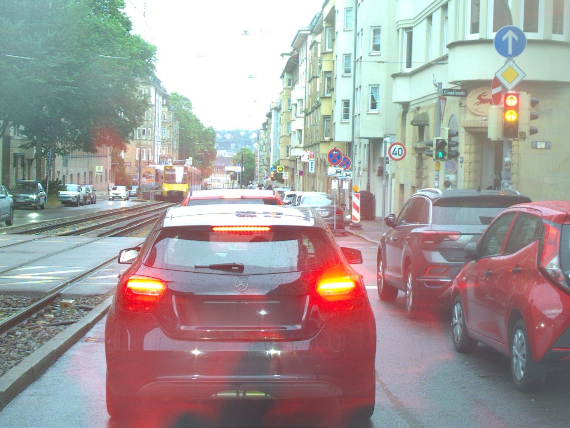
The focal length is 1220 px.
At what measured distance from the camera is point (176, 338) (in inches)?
298

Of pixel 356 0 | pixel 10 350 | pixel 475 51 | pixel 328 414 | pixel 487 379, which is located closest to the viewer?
pixel 328 414

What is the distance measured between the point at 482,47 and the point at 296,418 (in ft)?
92.5

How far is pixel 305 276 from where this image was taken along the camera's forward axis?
757cm

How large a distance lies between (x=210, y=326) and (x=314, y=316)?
0.65m

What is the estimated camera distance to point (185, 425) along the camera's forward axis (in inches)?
296

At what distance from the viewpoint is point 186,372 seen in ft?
24.5

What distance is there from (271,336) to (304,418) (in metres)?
0.81

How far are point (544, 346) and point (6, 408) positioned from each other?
388cm

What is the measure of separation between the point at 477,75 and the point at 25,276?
1867 centimetres

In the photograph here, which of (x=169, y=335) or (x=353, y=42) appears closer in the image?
(x=169, y=335)

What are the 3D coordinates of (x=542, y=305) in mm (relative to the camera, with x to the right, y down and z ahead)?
(1897, 670, 9039)

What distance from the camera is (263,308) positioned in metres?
7.55

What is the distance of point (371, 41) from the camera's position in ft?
194

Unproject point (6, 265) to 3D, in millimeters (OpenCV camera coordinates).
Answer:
(-5044, 929, 21991)

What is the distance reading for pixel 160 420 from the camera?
760 centimetres

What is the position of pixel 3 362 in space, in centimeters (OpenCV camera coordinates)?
(-248, 130, 1073)

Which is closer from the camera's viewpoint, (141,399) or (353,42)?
(141,399)

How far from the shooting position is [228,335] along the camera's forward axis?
753 centimetres

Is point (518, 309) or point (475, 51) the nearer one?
point (518, 309)

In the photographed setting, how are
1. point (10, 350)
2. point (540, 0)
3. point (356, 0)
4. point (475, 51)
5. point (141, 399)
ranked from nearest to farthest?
1. point (141, 399)
2. point (10, 350)
3. point (475, 51)
4. point (540, 0)
5. point (356, 0)

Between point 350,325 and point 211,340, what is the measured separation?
862 mm

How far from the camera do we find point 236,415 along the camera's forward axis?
26.4ft
